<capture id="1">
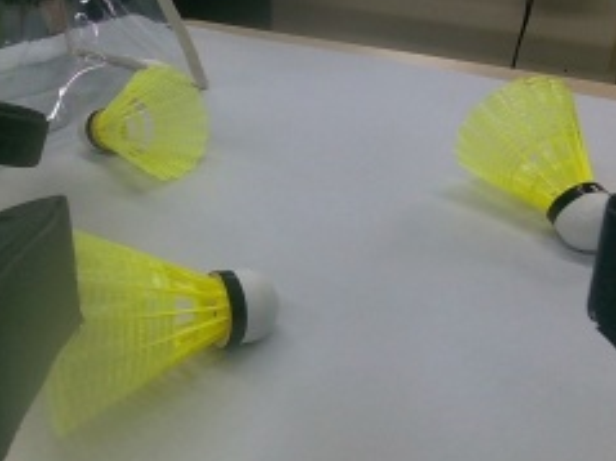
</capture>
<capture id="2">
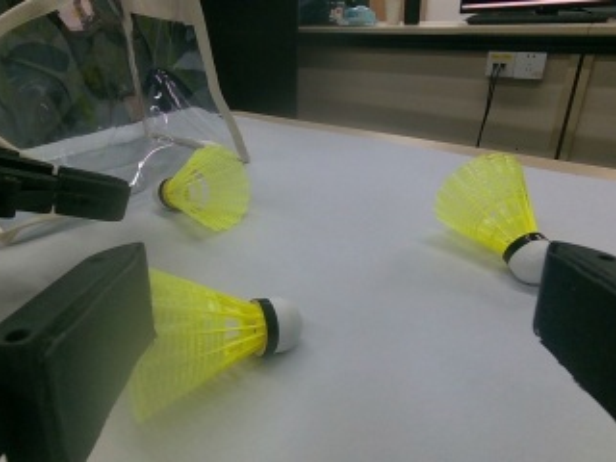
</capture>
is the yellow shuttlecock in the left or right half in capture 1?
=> Left.
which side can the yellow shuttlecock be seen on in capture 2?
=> Left.
